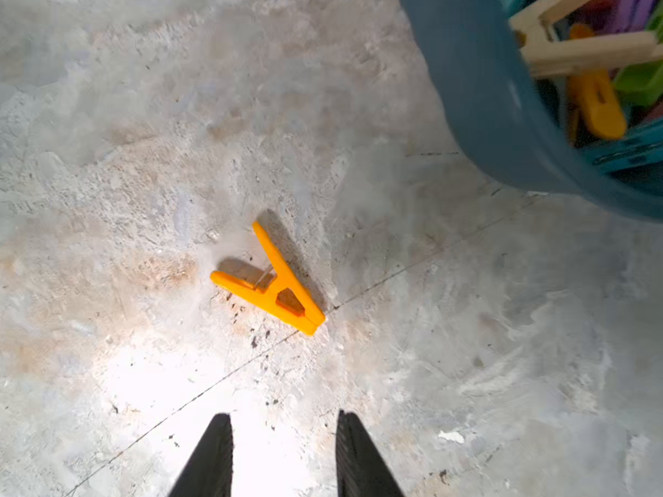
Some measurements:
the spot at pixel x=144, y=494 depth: 158 millimetres
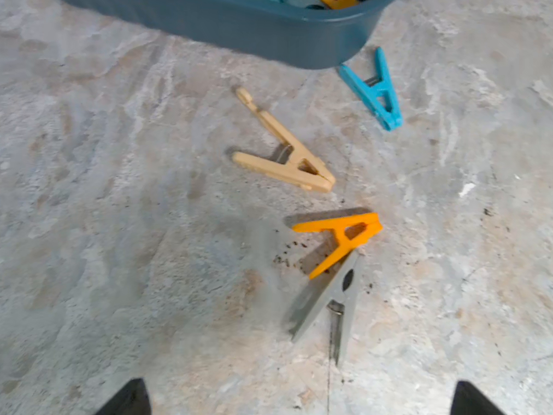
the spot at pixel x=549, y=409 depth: 190 millimetres
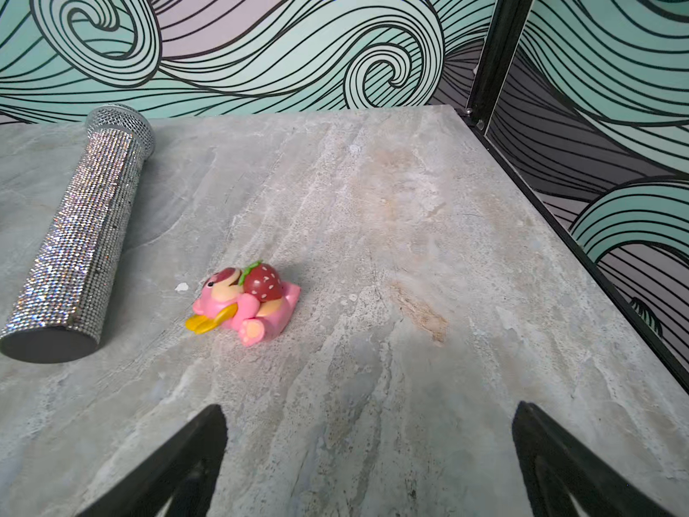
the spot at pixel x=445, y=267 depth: 233 millimetres
